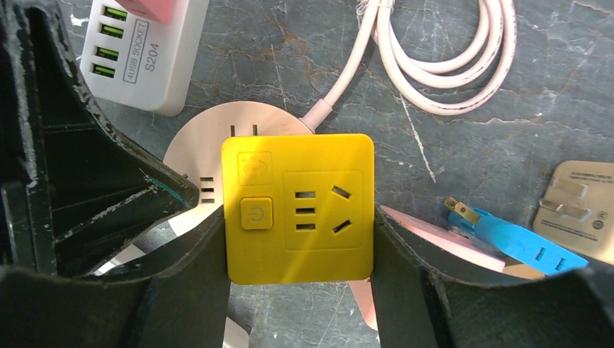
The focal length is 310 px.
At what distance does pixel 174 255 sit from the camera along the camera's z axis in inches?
3.41

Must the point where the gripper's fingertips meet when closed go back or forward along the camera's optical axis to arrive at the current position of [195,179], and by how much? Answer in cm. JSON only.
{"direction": "forward", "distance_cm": 3.0}

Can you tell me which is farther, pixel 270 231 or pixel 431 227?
pixel 431 227

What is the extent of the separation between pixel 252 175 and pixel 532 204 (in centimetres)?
21.3

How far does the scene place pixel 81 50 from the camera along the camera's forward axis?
7.72 inches

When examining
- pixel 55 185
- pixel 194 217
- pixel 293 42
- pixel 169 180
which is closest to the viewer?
pixel 55 185

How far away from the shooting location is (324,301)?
0.223 m

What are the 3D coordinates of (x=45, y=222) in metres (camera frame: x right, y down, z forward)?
(-0.081, 0.015, 0.096)

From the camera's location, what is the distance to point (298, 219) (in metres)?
0.121

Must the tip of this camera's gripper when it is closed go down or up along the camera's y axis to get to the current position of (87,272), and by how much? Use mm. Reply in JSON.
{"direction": "down", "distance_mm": 22}

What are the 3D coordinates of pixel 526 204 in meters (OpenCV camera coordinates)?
(0.159, 0.021, 0.224)

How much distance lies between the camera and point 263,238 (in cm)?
12.1

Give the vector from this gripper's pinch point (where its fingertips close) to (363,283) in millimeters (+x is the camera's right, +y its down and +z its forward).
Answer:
(37, 49, 40)

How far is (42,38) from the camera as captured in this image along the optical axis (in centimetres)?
8.0

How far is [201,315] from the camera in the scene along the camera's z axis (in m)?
0.095

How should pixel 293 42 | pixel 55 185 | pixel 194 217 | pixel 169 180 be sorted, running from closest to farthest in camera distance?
pixel 55 185 → pixel 169 180 → pixel 194 217 → pixel 293 42

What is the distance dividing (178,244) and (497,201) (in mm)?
217

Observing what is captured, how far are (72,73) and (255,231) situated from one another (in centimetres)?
7.6

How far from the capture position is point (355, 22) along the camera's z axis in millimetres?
204

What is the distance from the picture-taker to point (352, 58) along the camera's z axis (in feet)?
0.653

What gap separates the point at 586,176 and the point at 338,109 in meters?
0.162

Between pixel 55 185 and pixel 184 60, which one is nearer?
pixel 55 185

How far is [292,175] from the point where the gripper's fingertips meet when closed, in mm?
34

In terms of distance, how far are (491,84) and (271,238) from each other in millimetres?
179

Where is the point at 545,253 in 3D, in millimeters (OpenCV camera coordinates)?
(124, 40, 160)

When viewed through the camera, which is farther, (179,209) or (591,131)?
(591,131)

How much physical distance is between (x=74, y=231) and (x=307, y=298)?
0.154m
